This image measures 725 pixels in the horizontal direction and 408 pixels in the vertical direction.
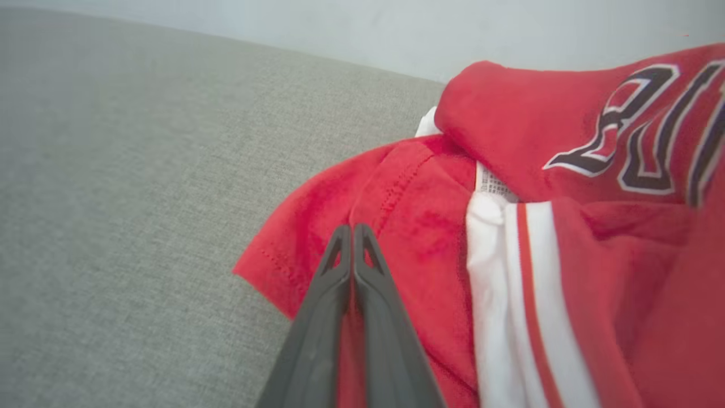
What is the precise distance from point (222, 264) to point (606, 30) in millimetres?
505

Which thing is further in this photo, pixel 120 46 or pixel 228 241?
pixel 120 46

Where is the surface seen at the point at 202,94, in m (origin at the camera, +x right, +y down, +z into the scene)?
(-0.124, -0.101, 0.209)

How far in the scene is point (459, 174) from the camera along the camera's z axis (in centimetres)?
16.0

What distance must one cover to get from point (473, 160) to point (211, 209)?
151 millimetres

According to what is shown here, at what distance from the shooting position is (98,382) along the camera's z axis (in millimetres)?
100

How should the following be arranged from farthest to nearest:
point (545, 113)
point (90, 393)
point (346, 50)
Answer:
point (346, 50), point (545, 113), point (90, 393)

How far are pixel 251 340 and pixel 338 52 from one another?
452mm

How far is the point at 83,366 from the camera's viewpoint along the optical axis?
10.2cm

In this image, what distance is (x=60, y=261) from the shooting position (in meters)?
0.12

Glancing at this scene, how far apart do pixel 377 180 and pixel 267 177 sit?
0.07 metres

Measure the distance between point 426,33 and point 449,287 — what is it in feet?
1.33

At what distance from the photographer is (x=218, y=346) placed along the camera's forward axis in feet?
0.36

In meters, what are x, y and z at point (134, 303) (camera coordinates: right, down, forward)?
(-0.100, 0.034, 0.117)

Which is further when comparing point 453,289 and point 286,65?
point 286,65

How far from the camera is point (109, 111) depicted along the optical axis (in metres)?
0.19

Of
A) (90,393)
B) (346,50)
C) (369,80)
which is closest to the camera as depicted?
(90,393)

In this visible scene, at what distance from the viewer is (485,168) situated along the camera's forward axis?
16.2 cm

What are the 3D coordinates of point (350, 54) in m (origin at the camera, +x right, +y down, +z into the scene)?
(-0.021, -0.269, 0.430)

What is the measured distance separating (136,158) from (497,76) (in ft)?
0.74

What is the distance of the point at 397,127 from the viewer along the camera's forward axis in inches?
7.93

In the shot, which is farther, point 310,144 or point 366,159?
point 310,144

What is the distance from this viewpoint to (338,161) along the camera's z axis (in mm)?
173
